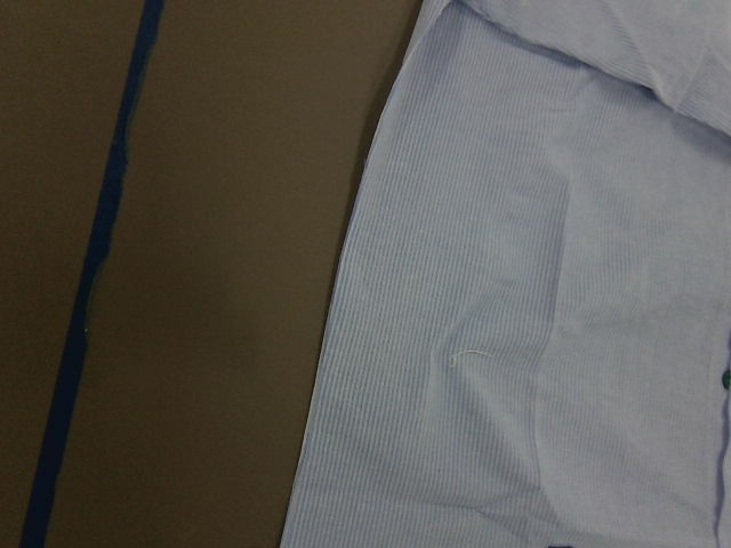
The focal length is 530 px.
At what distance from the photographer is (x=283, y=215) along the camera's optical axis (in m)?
0.283

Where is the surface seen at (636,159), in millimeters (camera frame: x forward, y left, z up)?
(344, -176, 77)

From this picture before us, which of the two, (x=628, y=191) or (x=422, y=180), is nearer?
(x=422, y=180)

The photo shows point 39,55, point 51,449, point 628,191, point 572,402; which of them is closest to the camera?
point 51,449

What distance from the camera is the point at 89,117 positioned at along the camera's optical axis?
0.265 m

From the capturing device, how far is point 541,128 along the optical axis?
0.329 meters

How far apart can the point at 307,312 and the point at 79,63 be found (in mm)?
171

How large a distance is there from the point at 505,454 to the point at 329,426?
101 mm

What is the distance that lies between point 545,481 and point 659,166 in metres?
0.215

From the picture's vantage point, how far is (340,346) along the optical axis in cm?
28.0

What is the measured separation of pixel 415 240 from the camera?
299mm

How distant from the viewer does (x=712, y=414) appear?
333mm

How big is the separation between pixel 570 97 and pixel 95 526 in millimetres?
355

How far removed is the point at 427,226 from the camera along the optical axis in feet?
0.990

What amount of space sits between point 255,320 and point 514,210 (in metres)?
0.164

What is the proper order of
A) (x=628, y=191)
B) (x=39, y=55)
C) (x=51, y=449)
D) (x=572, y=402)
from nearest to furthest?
1. (x=51, y=449)
2. (x=39, y=55)
3. (x=572, y=402)
4. (x=628, y=191)

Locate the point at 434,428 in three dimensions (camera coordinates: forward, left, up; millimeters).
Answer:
(287, -37, -82)

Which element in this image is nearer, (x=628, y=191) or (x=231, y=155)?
(x=231, y=155)

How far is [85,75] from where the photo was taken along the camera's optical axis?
0.267 m

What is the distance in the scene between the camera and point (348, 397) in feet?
0.912

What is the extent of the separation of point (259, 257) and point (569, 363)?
189 mm

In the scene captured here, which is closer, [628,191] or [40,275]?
[40,275]

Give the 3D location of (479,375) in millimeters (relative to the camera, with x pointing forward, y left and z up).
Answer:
(298, -63, -55)
